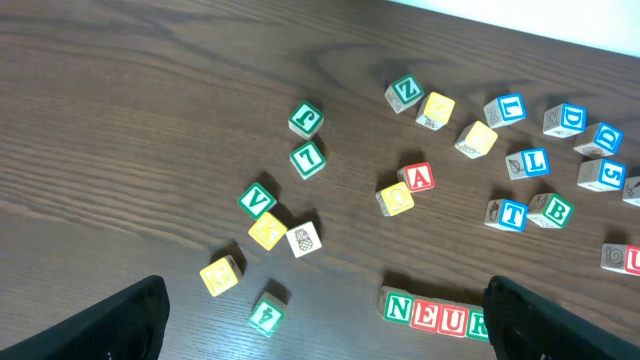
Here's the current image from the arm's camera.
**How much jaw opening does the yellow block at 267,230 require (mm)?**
Somewhere near 30 millimeters.

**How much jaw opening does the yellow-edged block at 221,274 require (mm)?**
Somewhere near 35 millimeters.

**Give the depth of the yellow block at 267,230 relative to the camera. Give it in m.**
Its depth is about 0.343 meters.

